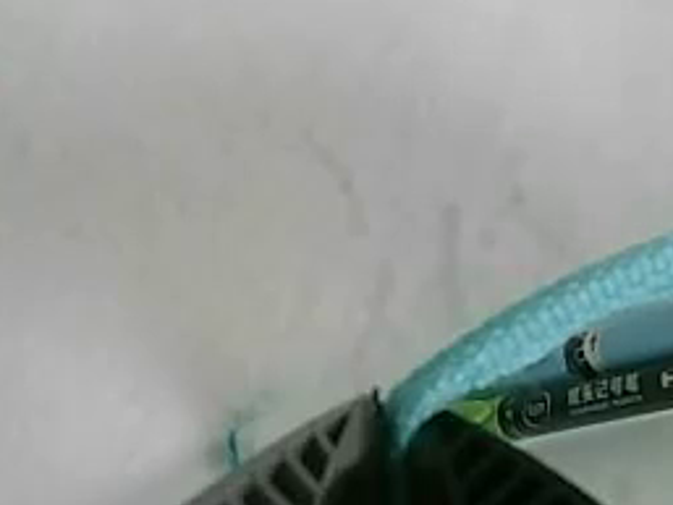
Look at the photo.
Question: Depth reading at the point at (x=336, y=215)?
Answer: 359 millimetres.

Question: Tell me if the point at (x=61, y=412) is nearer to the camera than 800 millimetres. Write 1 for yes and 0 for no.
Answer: 1

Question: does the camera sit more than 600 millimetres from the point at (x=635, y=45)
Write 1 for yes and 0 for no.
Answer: 0

